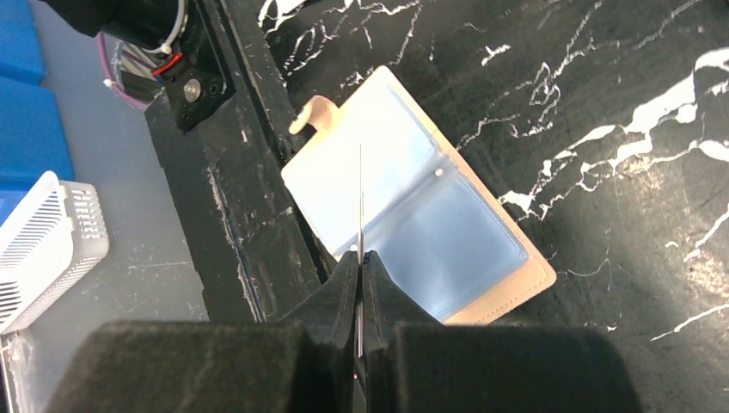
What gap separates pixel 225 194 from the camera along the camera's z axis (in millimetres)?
310

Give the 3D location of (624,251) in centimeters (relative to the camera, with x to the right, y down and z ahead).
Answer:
(12.2, 1.9, 17.3)

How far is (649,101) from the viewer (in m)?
0.169

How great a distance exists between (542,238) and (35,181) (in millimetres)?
494

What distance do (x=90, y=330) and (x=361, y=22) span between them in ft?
1.422

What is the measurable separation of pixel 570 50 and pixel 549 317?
135mm

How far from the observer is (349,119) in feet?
0.775

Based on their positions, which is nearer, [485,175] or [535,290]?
[535,290]

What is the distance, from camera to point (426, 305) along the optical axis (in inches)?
8.30

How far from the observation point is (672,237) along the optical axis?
165mm

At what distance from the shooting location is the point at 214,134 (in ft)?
1.037

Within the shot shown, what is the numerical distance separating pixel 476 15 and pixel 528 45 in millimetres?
35

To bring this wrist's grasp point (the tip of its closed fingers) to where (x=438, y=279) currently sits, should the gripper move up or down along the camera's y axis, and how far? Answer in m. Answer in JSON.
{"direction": "down", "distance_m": 0.019}

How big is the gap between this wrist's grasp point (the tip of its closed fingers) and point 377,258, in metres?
0.017

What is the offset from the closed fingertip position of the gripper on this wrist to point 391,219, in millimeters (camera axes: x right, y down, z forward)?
(18, -13, 73)

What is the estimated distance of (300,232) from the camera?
0.892 feet

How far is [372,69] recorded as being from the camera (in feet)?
0.788

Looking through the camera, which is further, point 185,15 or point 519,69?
point 185,15

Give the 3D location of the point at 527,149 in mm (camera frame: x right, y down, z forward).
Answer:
(85, -32, 195)

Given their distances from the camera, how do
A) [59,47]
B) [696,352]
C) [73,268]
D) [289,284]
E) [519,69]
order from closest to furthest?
1. [696,352]
2. [519,69]
3. [289,284]
4. [73,268]
5. [59,47]

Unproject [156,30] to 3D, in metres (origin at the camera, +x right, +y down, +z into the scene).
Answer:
(-0.172, -0.148, 0.303)

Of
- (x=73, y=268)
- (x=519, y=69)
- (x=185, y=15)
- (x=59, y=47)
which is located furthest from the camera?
(x=59, y=47)

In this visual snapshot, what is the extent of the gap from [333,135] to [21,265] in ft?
1.731

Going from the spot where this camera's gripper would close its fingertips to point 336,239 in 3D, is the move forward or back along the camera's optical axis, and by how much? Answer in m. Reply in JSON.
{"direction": "forward", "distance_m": 0.089}

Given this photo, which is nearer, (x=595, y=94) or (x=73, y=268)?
(x=595, y=94)

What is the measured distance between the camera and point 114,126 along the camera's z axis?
1.283 ft

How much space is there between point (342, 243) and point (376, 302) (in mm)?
146
